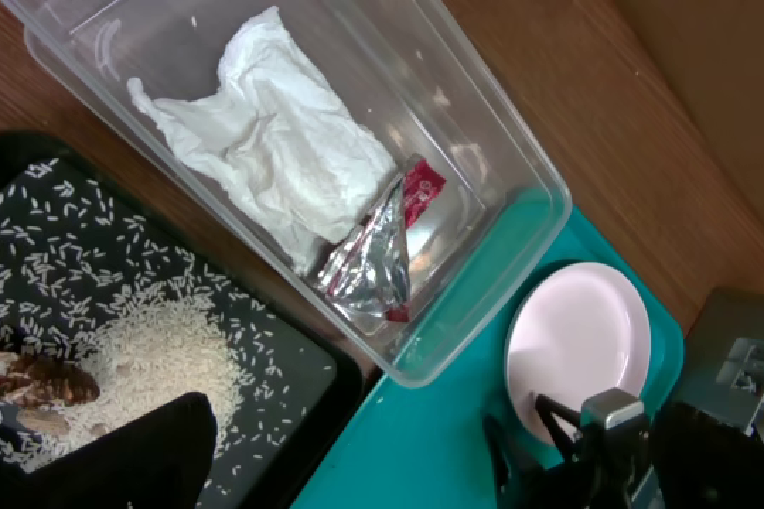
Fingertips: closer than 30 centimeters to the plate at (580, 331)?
No.

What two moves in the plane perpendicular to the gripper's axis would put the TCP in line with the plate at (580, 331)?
Right 15.0 centimeters and down 20.7 centimeters.

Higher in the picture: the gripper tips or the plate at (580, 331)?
The plate at (580, 331).

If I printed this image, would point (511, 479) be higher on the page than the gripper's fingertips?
No.

